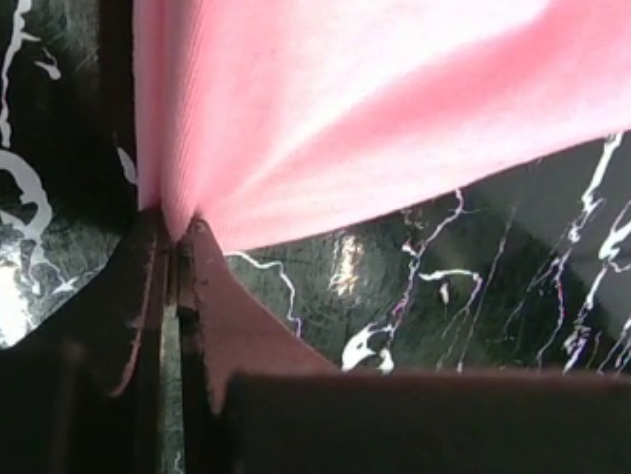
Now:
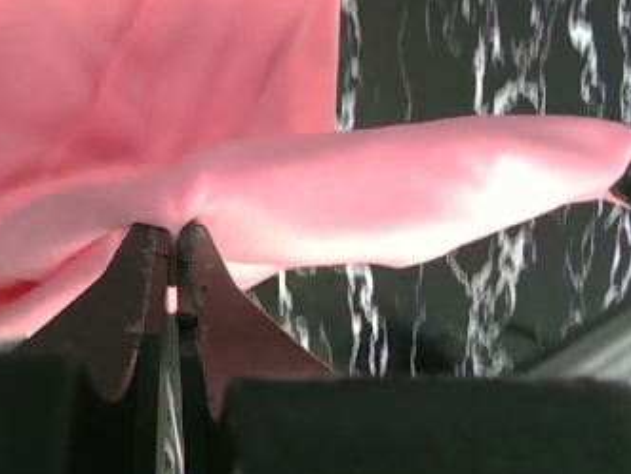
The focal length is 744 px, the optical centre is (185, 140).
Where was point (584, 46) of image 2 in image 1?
out of view
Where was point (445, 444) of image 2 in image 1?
on the gripper
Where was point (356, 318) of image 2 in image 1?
out of view
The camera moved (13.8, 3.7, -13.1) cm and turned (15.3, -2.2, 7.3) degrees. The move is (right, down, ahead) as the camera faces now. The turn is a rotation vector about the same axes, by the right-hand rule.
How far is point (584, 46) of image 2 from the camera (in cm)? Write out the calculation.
Same point in image 1: out of view, so can't triangulate
Depth ≈ 49.5 cm
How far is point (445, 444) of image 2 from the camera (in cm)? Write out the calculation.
Same point in image 1: it moves with the camera, so can't triangulate
Depth ≈ 3.2 cm
